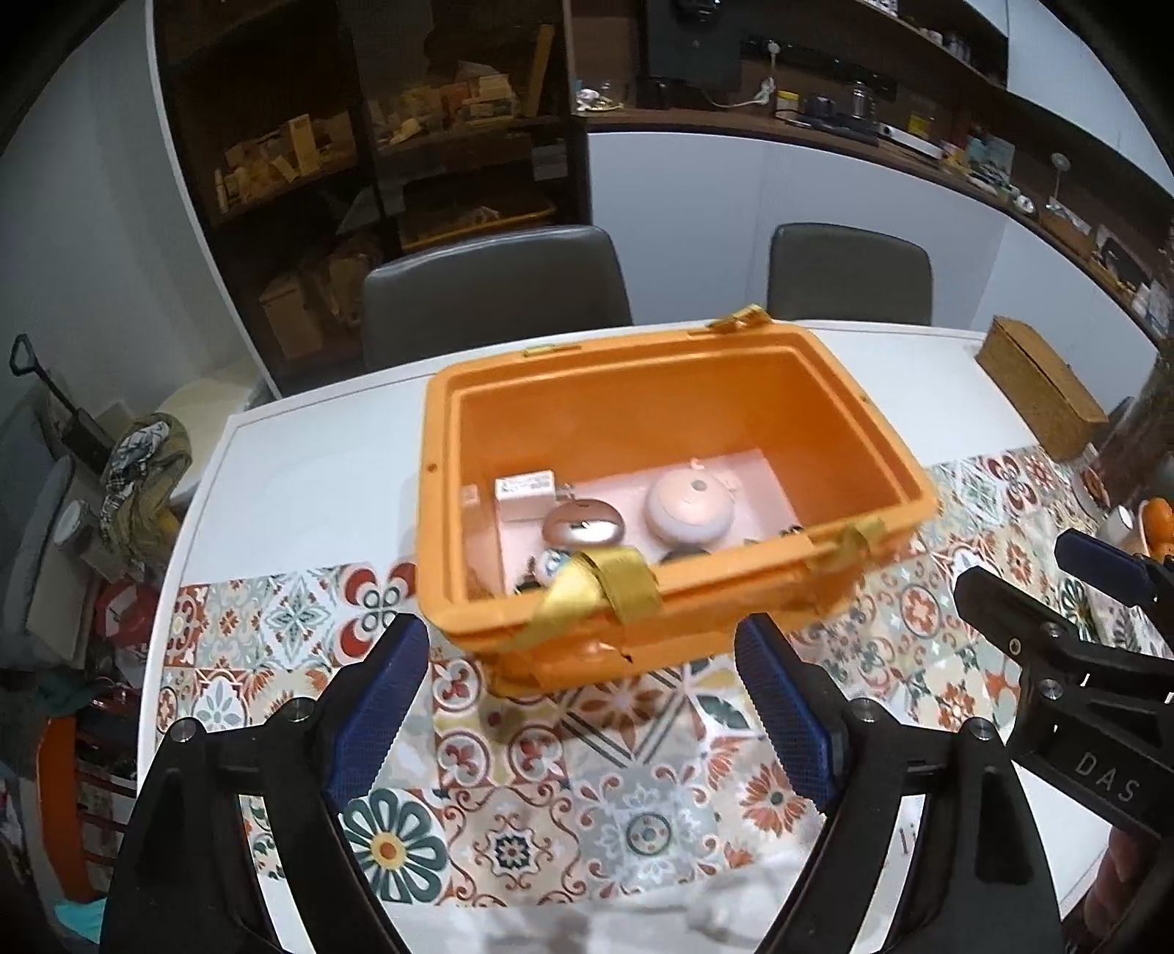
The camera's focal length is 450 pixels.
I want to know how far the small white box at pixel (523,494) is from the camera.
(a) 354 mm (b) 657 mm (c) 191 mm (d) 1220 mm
a
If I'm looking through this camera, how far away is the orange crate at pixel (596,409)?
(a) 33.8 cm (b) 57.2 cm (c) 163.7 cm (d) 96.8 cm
a
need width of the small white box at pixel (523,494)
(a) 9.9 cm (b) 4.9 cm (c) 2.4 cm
b
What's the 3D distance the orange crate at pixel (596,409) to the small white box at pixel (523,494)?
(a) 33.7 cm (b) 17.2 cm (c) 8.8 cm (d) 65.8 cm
c
